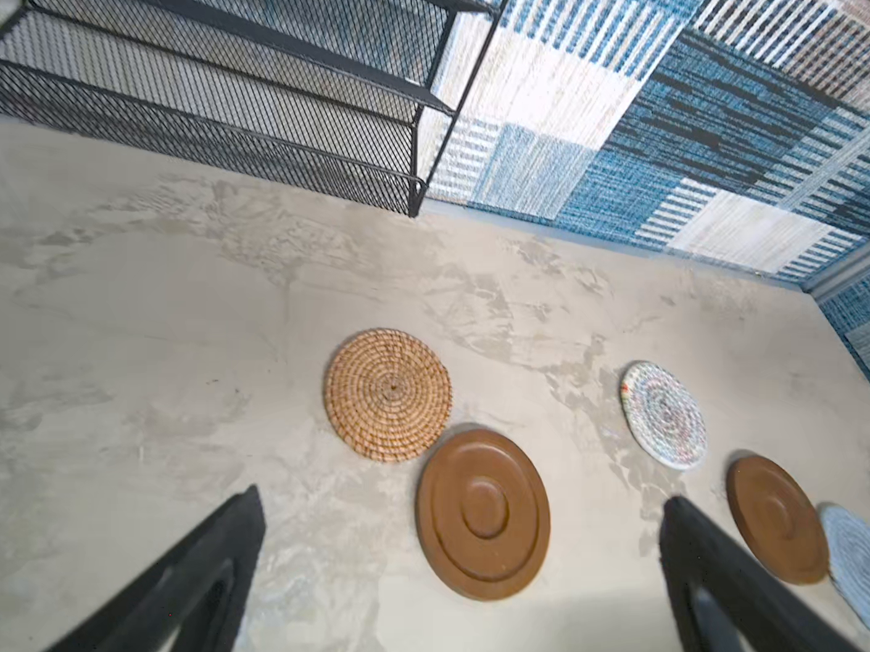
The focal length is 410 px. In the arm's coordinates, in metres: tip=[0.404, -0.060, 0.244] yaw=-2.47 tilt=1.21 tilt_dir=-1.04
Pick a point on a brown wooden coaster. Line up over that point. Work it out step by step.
Brown wooden coaster: pixel (480, 494)
Going straight down, the gripper lands at: (326, 619)
Offset right in the picture: about 0.102 m
Offset up in the picture: about 0.074 m
Picture right, in the arm's axes = (cos(yaw), sin(yaw)) = (cos(-2.47), sin(-2.47)) = (-0.783, -0.622)
Picture up, in the arm's axes = (-sin(yaw), cos(yaw)) = (0.622, -0.783)
Move = offset right * picture right + offset up * picture up = 0.102 * (-0.783, -0.622) + 0.074 * (0.622, -0.783) = (-0.034, -0.121) m
New position = tip + move = (0.404, -0.060) + (-0.034, -0.121) = (0.370, -0.181) m
Distance to move = sqrt((-0.034)^2 + (-0.121)^2) = 0.126 m
Lined up to begin with (within 0.02 m)? 0.126 >= 0.02, so no
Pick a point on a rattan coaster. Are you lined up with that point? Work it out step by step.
Rattan coaster: pixel (385, 374)
Going straight down, the gripper lands at: (326, 619)
Offset right in the picture: about 0.018 m
Offset up in the picture: about 0.156 m
Picture right, in the arm's axes = (cos(yaw), sin(yaw)) = (cos(-2.47), sin(-2.47)) = (-0.783, -0.622)
Picture up, in the arm's axes = (-sin(yaw), cos(yaw)) = (0.622, -0.783)
Move = offset right * picture right + offset up * picture up = 0.018 * (-0.783, -0.622) + 0.156 * (0.622, -0.783) = (0.083, -0.133) m
New position = tip + move = (0.404, -0.060) + (0.083, -0.133) = (0.487, -0.193) m
Distance to move = sqrt(0.083^2 + (-0.133)^2) = 0.157 m
Lined up (within 0.02 m)? 0.157 >= 0.02, so no
